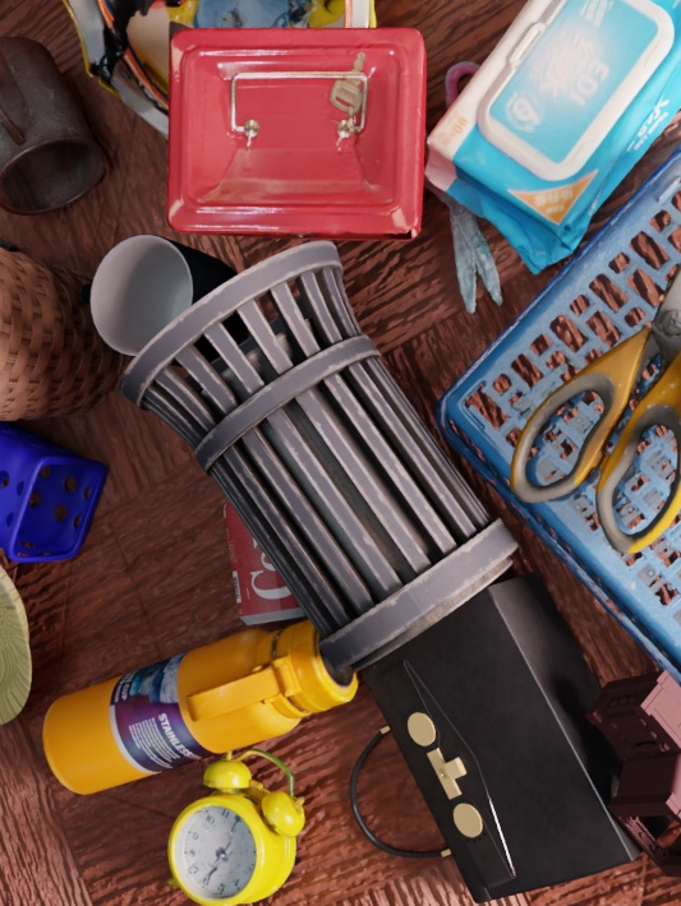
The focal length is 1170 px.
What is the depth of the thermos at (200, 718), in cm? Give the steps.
Edges: (55, 777), (353, 672)
Actual span parallel to the image plane: about 22.1 cm
Span in the image = sqrt((353 - 55)^2 + (777 - 672)^2) = 316 px
Distance = focal length * actual span / span in the image = 1170 * 22.1 / 316 = 81.8 cm
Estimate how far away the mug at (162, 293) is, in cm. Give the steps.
Edges: (109, 346), (218, 258)
Actual span parallel to the image plane: about 10.1 cm
Span in the image = sqrt((218 - 109)^2 + (346 - 258)^2) = 140 px
Distance = focal length * actual span / span in the image = 1170 * 10.1 / 140 = 84.4 cm
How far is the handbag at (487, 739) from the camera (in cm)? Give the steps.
Edges: (451, 613), (581, 877)
Actual span parallel to the image plane: about 19.3 cm
Span in the image = sqrt((581 - 451)^2 + (877 - 613)^2) = 294 px
Distance = focal length * actual span / span in the image = 1170 * 19.3 / 294 = 76.8 cm
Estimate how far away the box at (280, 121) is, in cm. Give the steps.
Edges: (169, 132), (425, 132)
Actual span parallel to the image plane: about 16.2 cm
Span in the image = 425 - 169 = 256 px
Distance = focal length * actual span / span in the image = 1170 * 16.2 / 256 = 74.0 cm
